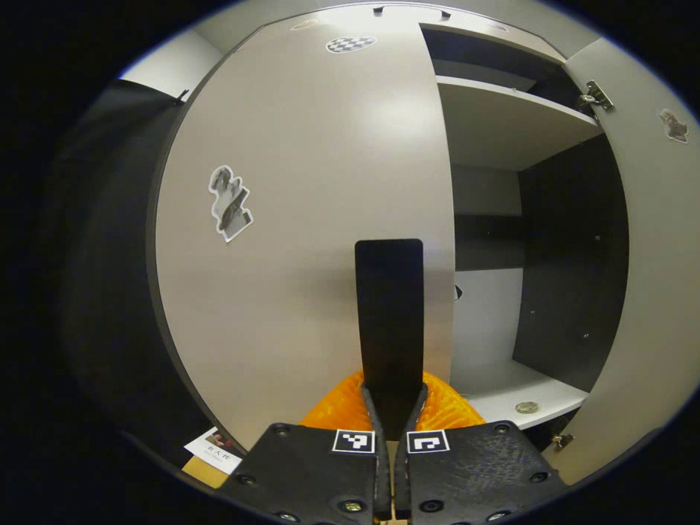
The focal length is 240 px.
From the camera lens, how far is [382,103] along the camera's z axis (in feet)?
0.467

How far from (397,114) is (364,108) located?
2.6 centimetres

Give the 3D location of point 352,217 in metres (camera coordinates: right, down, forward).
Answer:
(0.001, -0.033, 0.150)

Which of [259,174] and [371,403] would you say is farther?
[259,174]

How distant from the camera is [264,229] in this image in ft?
0.514

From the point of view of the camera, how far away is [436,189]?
14.3cm

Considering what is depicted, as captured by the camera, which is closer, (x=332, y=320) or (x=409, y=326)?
(x=409, y=326)

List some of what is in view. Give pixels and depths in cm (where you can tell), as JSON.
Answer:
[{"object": "shoe sticker", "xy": [229, 203], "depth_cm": 15.8}, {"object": "shoe cabinet", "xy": [518, 120]}, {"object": "checkered marker", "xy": [350, 44]}]

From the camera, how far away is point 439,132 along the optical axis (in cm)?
14.0

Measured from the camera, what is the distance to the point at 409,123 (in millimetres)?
142

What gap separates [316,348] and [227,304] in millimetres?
78

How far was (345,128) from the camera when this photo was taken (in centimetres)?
14.7

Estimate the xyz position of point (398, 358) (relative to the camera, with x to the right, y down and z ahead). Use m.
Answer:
(0.021, 0.052, 0.103)

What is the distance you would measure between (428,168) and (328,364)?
0.172m

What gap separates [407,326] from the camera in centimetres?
10.2

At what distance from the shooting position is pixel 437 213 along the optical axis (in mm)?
144

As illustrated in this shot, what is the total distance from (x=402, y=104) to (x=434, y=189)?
0.085m
